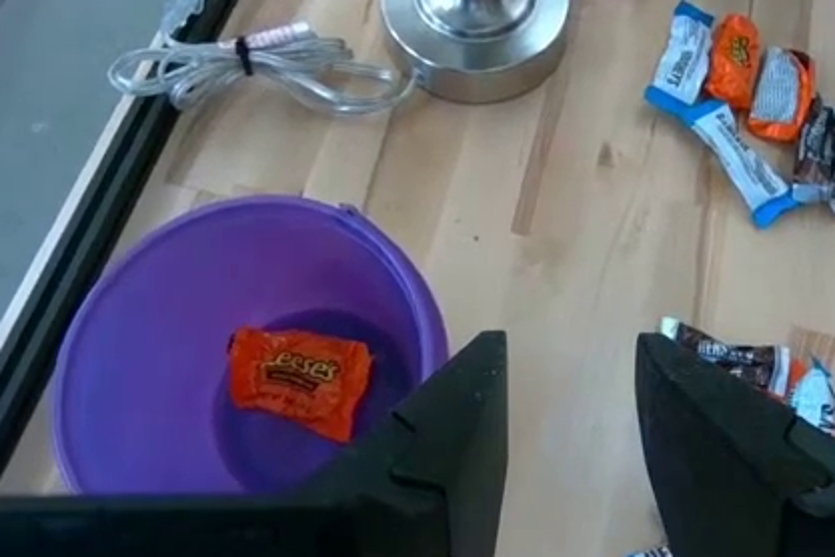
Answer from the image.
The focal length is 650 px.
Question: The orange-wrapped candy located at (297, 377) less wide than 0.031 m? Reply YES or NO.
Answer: NO

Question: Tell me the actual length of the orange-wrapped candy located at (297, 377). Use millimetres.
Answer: About 77 mm, I think.

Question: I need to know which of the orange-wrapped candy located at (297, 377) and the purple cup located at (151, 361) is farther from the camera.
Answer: It would be the orange-wrapped candy.

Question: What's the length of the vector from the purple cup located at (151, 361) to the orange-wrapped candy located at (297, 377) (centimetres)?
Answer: Best guess: 7.3 cm.

